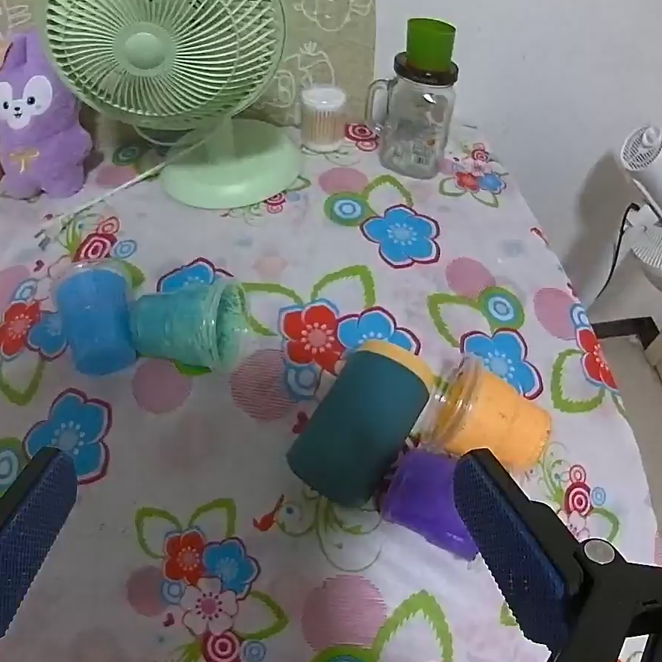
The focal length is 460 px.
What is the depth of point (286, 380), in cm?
37.1
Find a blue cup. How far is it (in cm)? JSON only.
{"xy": [95, 291], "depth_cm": 36.3}
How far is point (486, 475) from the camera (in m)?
0.094
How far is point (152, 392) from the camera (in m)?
0.372
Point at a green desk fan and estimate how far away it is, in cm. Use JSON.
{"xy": [165, 31], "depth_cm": 29.4}
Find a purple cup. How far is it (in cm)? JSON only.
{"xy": [418, 500], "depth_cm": 25.8}
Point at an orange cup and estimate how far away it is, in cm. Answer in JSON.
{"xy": [472, 409], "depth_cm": 27.1}
